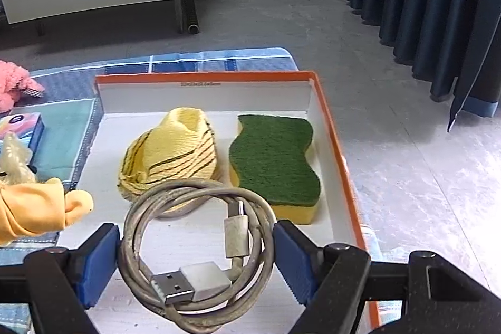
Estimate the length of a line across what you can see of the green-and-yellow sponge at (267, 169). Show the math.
Physical size ≈ 6.9 cm
Endpoints: (228, 169), (314, 169)
Size in the image = 314 − 228 = 86 px
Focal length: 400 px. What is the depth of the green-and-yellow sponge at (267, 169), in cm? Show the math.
Depth = focal length × physical size ÷ size in the image = 400 × 6.9 ÷ 86 = 32.1 cm
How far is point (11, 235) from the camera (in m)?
0.184
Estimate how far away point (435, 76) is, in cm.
98.6
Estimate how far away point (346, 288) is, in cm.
7.4
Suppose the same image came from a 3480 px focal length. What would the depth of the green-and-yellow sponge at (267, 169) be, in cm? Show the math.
Depth = focal length × physical size ÷ size in the image = 3480 × 6.9 ÷ 86 = 279.2 cm
